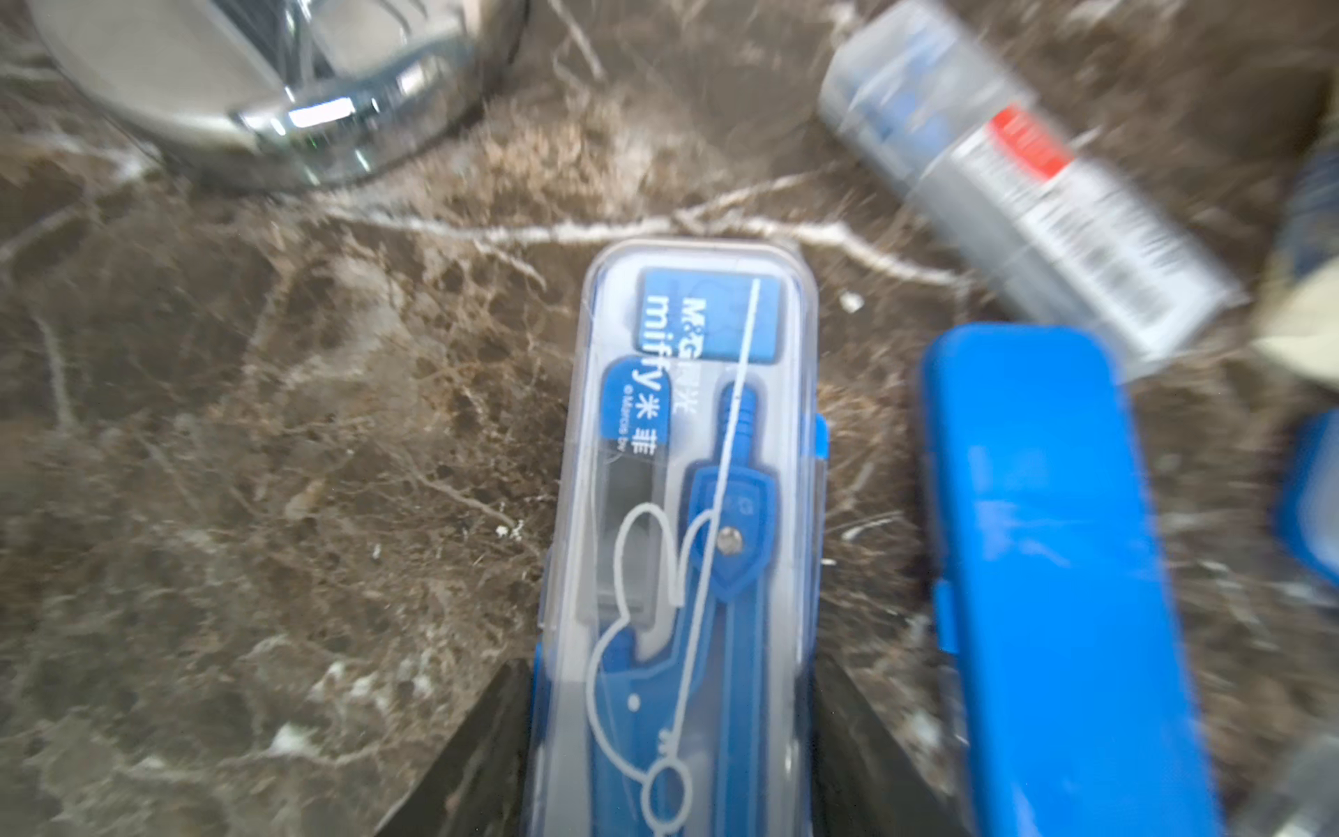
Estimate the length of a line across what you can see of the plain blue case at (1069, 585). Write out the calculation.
True size ≈ 5.4 cm
Edge pixels: (937, 612), (1164, 567)
Size in pixels = √((1164 - 937)² + (612 - 567)²) = 231 px
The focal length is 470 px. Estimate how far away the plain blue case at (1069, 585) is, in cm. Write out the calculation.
Distance from the camera = focal length · true size / size in pixels = 470 · 5.4 / 231 = 11.0 cm
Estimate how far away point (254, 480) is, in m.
0.127
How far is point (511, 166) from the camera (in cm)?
15.0
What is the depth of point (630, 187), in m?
0.150
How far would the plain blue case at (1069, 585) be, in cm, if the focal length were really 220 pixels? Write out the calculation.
Distance from the camera = focal length · true size / size in pixels = 220 · 5.4 / 231 = 5.1 cm
